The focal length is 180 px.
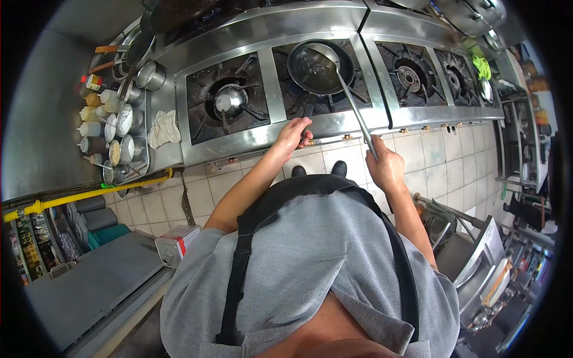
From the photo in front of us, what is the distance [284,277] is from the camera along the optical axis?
17.3 centimetres

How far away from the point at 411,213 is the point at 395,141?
1133 millimetres

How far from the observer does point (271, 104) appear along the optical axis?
0.571 metres

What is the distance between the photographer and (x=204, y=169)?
55.06 inches

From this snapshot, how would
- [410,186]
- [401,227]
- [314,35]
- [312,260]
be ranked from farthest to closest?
[410,186] → [314,35] → [401,227] → [312,260]

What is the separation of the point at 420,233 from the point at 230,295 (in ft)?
1.287

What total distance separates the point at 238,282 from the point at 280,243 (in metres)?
0.071

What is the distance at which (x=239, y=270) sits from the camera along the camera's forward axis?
0.182 m

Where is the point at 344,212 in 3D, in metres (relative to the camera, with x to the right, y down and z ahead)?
(0.091, 0.051, 0.257)

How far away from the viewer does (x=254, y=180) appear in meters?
0.411

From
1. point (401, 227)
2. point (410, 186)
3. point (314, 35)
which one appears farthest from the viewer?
point (410, 186)

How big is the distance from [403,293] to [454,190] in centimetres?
183.5

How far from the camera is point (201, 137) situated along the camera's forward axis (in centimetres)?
60.0

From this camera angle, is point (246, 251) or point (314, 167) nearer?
point (246, 251)

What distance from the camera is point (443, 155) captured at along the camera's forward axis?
119.2 centimetres

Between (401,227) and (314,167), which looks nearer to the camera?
(401,227)

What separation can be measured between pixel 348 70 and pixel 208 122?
0.509 meters

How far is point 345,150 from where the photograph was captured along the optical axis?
1298mm

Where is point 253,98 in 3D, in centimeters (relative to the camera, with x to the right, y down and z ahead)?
(-9.9, -26.8, 57.5)

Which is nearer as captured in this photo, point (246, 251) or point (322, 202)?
point (246, 251)

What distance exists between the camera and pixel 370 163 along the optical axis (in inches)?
15.63

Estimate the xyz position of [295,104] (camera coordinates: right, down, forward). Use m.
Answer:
(0.041, -0.238, 0.559)

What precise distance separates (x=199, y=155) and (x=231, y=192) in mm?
311
